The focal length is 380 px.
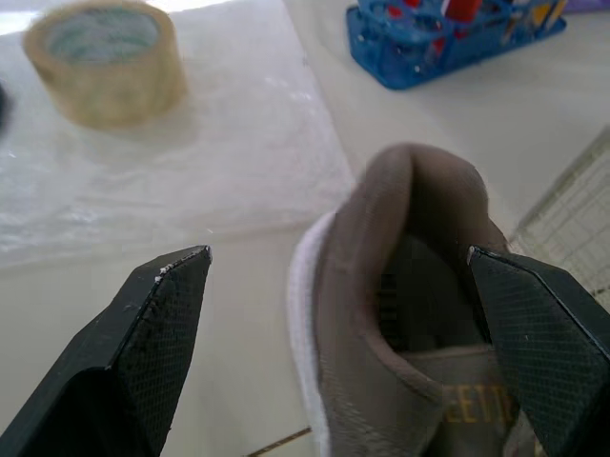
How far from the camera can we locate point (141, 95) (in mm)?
244

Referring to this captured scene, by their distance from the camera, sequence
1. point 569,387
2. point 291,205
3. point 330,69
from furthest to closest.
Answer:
point 330,69
point 291,205
point 569,387

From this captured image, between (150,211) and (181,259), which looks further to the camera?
(150,211)

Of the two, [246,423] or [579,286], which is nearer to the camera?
[579,286]

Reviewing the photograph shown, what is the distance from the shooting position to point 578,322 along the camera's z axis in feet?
0.204

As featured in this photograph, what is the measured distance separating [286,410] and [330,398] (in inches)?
1.86

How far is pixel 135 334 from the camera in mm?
61

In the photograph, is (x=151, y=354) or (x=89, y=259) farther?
(x=89, y=259)

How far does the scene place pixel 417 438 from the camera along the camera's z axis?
100 millimetres

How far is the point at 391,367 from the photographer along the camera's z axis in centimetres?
9.6

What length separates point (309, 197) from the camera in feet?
0.753

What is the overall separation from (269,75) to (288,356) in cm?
22.2

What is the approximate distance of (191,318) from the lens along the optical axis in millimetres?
84

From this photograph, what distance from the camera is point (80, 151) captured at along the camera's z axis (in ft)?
0.786

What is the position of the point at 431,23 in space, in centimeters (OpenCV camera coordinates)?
(10.0, -16.6, 29.8)

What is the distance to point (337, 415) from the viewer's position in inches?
4.79

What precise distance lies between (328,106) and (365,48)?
0.075 m

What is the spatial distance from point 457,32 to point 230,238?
25.6cm

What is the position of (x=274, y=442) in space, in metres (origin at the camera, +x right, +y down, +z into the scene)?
(-0.013, 0.089, 0.155)

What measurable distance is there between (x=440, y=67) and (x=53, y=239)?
31.5 cm

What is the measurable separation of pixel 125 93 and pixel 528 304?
0.830 feet

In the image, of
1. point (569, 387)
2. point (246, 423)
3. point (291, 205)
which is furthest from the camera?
point (291, 205)

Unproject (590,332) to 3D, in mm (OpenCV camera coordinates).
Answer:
(46, 17, 60)
